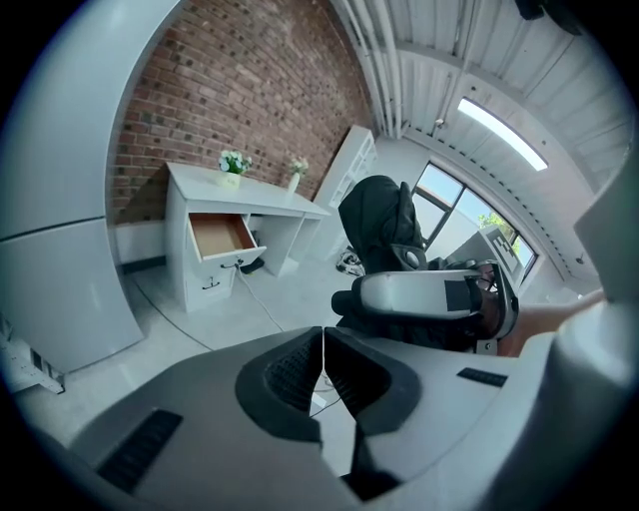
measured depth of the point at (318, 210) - 1.37 m
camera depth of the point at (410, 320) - 0.07 m
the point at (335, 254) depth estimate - 2.60 m
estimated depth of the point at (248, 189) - 0.82 m
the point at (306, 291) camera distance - 1.48 m
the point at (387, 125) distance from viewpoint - 2.14 m
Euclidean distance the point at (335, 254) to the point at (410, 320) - 2.54 m
